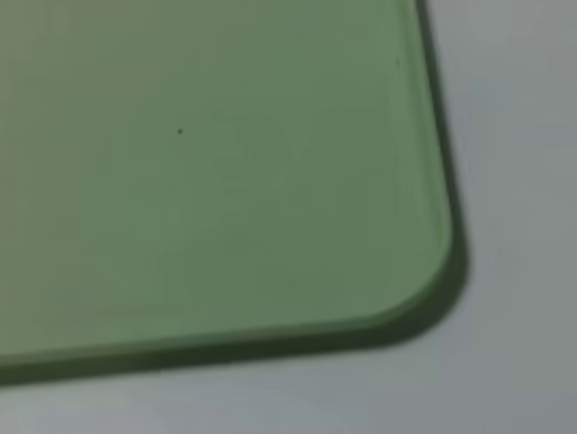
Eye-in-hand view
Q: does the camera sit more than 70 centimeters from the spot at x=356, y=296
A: no
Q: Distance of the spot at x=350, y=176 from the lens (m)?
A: 0.431 meters
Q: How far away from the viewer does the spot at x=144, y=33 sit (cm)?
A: 47.5 centimeters
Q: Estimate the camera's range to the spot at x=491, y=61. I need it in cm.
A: 45.9 centimeters
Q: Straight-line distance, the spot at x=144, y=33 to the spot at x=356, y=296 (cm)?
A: 13.5 centimeters
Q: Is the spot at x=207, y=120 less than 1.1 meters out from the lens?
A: yes
